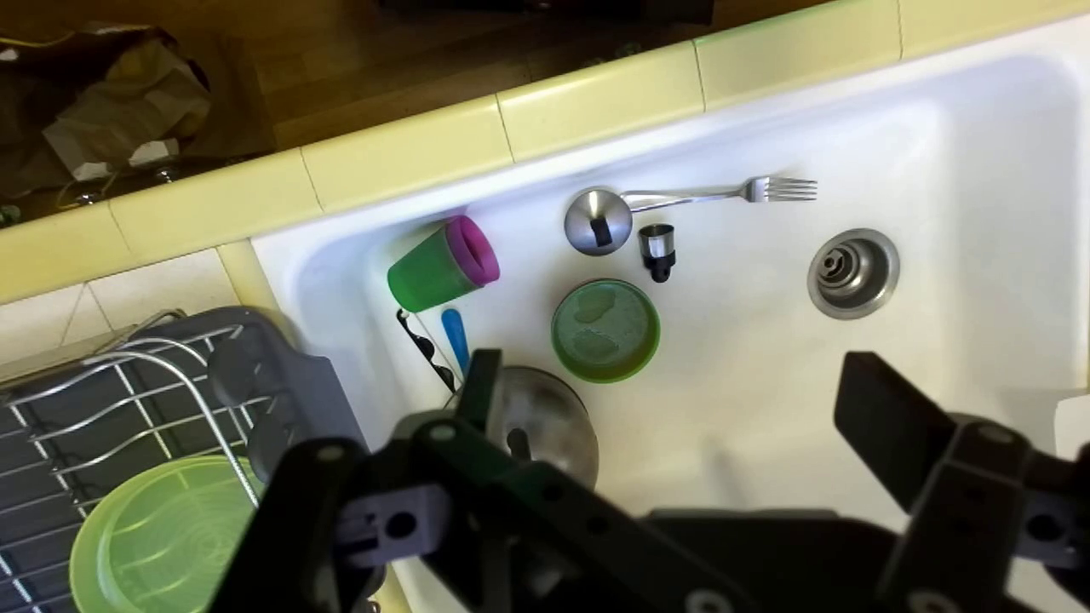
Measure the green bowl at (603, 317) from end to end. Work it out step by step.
True span ≈ 11.8 cm
Edges: (552, 331), (659, 331)
Span in the image = 659 - 552 = 107 px
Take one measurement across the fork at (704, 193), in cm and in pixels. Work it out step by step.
True span ≈ 20.7 cm
Edges: (624, 199), (816, 186)
Span in the image = √((816 - 624)² + (199 - 186)²) = 192 px
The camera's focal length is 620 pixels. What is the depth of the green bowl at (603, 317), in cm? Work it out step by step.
Depth = focal length · true span / span in the image = 620 · 11.8 / 107 = 68.4 cm
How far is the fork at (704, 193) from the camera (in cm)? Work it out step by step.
Depth = focal length · true span / span in the image = 620 · 20.7 / 192 = 66.8 cm
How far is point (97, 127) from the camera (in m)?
1.004
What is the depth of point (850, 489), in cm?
77.5
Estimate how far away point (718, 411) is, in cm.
76.8
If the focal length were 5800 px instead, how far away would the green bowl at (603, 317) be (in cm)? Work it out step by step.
Depth = focal length · true span / span in the image = 5800 · 11.8 / 107 = 639.6 cm
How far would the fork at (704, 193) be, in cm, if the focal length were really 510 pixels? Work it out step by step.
Depth = focal length · true span / span in the image = 510 · 20.7 / 192 = 55.0 cm
